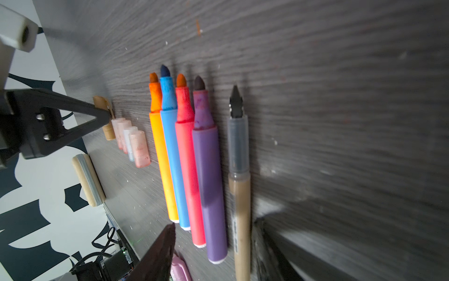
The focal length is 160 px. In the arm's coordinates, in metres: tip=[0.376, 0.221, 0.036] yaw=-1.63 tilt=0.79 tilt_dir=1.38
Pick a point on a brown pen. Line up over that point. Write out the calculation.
Brown pen: pixel (239, 194)
Going straight down, the gripper lands at: (224, 222)
Error right in the image: about 0.011 m
Error up in the image: about 0.028 m
Image right, in the arm's axes = (cos(yaw), sin(yaw)) = (cos(-1.63), sin(-1.63)) = (-0.059, -0.998)
Image up, in the arm's axes = (-sin(yaw), cos(yaw)) = (0.998, -0.059)
Move = error right * image right + error up * image up = 0.011 * (-0.059, -0.998) + 0.028 * (0.998, -0.059) = (0.027, -0.013) m
New position = tip + move = (0.376, 0.221) + (0.027, -0.013) = (0.403, 0.208) m
Distance to move = sqrt(0.027^2 + (-0.013)^2) = 0.030 m
Lined up already (within 0.02 m)? 0.030 >= 0.02, so no
